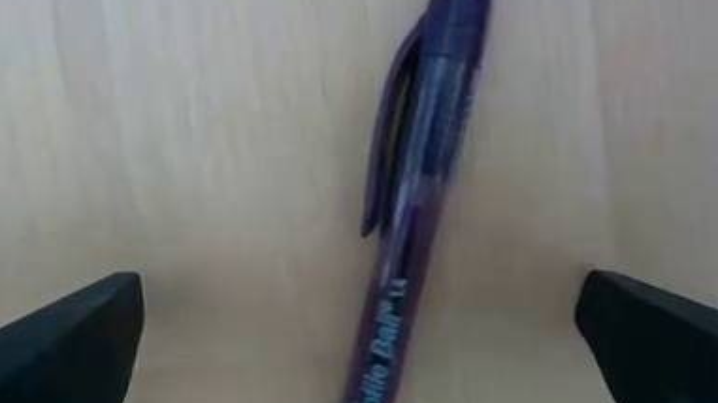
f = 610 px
How far does the camera sit from the spot at pixel (515,168) in meters? Return JSON.
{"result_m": 0.107}
What's the camera's distance to the spot at pixel (196,81) in meters? Return JSON.
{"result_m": 0.103}
Camera-to-spot at pixel (311,266) range in meters? Return JSON.
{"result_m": 0.107}
How far are the spot at pixel (311,266) and the spot at pixel (196,81) from each other in meters? Return JSON.
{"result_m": 0.038}
Does the spot at pixel (611,257) fall at a range of less than 0.049 meters from the camera? Return JSON.
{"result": false}
